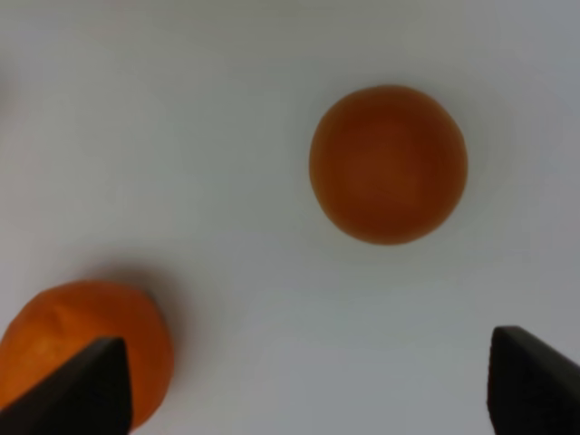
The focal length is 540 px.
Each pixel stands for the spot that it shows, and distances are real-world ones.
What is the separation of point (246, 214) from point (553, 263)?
0.498 feet

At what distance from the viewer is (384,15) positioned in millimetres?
269

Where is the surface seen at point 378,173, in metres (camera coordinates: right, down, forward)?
(0.037, -0.020, 0.226)

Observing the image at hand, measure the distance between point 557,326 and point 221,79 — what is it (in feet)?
0.671

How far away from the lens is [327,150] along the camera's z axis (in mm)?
245

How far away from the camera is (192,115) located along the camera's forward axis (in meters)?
0.274

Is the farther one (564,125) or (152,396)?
(564,125)

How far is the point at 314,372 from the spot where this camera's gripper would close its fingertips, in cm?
16.1

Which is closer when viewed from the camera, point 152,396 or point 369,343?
point 152,396

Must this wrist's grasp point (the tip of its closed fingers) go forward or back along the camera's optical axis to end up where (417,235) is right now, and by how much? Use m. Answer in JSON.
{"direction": "forward", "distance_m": 0.123}

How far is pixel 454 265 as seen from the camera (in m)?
0.270

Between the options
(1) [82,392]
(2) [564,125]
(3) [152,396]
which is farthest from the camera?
(2) [564,125]

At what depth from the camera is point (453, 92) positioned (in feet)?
0.880

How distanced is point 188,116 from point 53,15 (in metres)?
0.084

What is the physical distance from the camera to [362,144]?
231mm

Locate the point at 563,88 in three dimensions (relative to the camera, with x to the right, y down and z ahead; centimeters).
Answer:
(13.2, -6.4, 26.6)

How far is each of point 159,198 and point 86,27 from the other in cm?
9.3

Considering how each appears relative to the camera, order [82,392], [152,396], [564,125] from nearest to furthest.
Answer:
[82,392], [152,396], [564,125]

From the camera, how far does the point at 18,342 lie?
224 mm

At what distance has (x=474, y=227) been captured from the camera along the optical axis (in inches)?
10.58

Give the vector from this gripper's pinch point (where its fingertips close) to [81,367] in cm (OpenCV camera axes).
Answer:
(-4.2, -0.4, -2.0)

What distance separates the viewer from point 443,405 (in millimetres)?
272

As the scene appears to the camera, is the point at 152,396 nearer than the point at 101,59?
Yes

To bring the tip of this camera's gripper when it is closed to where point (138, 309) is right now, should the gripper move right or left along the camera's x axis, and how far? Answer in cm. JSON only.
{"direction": "left", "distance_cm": 7.1}

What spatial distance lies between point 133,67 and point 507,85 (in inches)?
7.25

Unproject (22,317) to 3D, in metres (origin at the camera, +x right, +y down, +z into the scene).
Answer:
(-0.112, 0.040, 0.232)

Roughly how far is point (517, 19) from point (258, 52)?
0.126 meters
